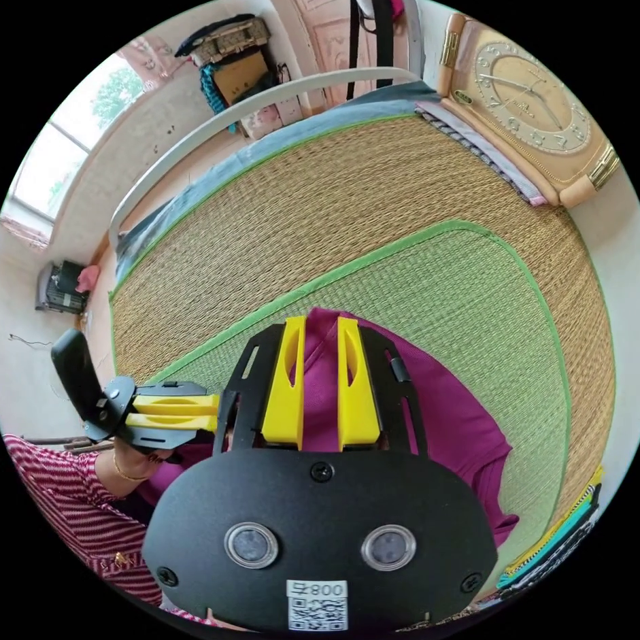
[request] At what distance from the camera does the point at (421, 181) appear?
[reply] The z-distance from the camera to the point at (421, 181) is 20.1 centimetres.
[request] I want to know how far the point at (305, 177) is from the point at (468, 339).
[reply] The point at (468, 339) lies at a distance from the point at (305, 177) of about 29.8 centimetres.
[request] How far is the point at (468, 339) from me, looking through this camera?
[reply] The picture puts the point at (468, 339) at a depth of 16.4 centimetres.
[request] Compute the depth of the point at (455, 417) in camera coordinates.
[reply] The point at (455, 417) sits 14.8 centimetres from the camera.
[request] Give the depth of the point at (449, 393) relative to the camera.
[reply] From the viewpoint of this photo, the point at (449, 393) is 15.4 centimetres away.
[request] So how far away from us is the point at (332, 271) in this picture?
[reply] From the lens, the point at (332, 271) is about 20.3 centimetres away.
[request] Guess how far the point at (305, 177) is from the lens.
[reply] The point at (305, 177) has a depth from the camera of 23.6 centimetres.
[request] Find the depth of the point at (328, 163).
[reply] The point at (328, 163) lies at roughly 23.3 centimetres from the camera.
